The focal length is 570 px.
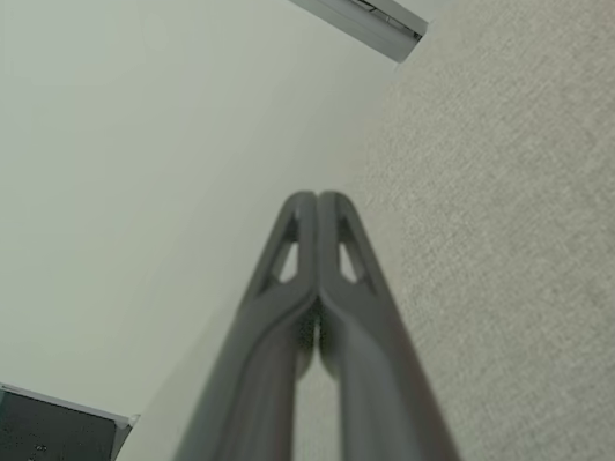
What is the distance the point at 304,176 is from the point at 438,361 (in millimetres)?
614

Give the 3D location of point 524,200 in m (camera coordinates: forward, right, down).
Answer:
(0.222, 0.086, -0.012)

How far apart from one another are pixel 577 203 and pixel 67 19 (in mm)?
659

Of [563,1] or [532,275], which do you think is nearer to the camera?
[532,275]

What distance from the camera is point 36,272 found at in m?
0.965

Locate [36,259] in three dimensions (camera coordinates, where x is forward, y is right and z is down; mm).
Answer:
(946, -444, 45)

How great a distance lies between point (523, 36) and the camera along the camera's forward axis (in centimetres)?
26.9

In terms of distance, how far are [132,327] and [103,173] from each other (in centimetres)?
35.4

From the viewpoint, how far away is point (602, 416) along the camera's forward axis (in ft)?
0.545

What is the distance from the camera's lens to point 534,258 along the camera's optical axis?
0.208 meters

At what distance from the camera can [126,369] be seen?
1.159 metres

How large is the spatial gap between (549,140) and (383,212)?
117mm

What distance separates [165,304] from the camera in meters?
1.026

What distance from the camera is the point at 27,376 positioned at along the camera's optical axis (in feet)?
3.820

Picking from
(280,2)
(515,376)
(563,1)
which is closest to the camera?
(515,376)

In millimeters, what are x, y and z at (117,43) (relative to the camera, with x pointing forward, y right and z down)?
(692, -237, -235)

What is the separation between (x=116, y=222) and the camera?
0.893 metres

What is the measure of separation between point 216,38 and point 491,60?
47.8 centimetres

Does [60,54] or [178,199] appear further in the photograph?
[178,199]

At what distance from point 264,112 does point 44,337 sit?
646mm

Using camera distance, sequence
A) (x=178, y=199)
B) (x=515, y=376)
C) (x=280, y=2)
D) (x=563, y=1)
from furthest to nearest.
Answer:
(x=178, y=199) → (x=280, y=2) → (x=563, y=1) → (x=515, y=376)

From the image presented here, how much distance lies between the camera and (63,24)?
67.5 cm
